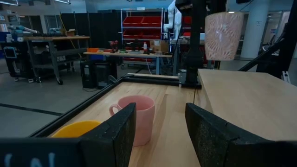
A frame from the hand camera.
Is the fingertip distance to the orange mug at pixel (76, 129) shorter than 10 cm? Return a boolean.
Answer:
False
